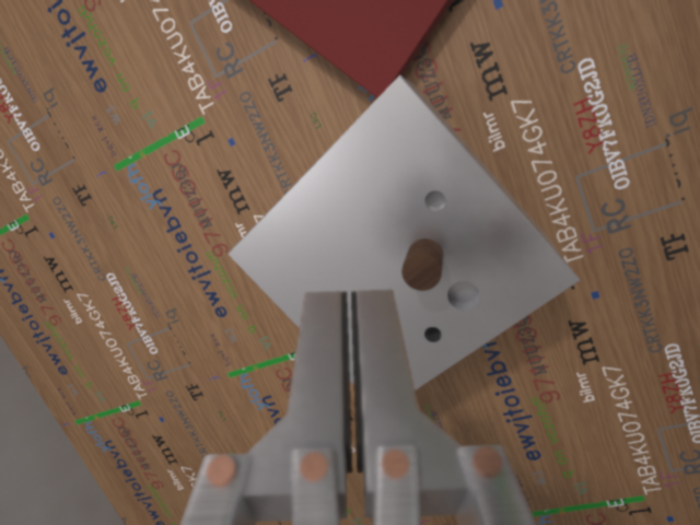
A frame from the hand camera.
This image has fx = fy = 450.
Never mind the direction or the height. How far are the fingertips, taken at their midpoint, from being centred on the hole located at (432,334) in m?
0.06 m
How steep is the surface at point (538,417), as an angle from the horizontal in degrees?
0 degrees
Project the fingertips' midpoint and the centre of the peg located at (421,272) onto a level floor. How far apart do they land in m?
0.02 m
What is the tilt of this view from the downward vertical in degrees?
22 degrees
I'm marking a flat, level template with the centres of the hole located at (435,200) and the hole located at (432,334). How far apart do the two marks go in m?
0.06 m
